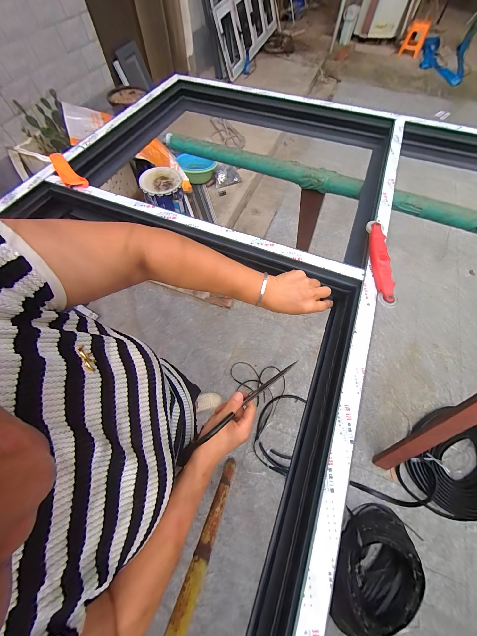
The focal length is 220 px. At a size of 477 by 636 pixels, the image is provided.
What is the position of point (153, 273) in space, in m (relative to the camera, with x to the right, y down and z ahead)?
(-0.128, -0.066, 0.329)

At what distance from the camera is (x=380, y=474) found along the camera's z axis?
1235mm

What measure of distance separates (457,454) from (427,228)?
180.0 cm

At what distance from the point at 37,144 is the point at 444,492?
364.3 cm

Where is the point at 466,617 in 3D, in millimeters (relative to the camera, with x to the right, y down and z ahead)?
(1107, 1452, 1037)

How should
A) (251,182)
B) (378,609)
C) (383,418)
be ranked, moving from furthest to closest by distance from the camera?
(251,182)
(383,418)
(378,609)

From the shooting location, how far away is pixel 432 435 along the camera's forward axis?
3.233 feet

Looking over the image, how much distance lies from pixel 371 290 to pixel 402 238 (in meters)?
2.026

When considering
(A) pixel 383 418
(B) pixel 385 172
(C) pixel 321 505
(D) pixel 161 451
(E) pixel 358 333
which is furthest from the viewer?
(A) pixel 383 418

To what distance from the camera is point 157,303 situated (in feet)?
5.586

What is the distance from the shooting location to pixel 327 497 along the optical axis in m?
0.250

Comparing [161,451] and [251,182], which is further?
[251,182]

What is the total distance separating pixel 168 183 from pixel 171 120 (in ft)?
2.850

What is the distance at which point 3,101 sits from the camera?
155.9 centimetres

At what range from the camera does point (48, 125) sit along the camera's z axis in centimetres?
168.9

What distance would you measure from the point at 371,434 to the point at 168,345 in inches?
55.96

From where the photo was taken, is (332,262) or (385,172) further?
(385,172)

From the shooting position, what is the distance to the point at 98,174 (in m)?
0.628

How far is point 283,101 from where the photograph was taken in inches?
28.30

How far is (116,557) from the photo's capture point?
21.7 cm

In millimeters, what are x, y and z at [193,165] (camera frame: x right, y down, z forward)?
(-386, -1312, 1894)

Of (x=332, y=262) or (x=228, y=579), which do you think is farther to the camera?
(x=228, y=579)

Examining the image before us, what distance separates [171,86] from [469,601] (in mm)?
2590
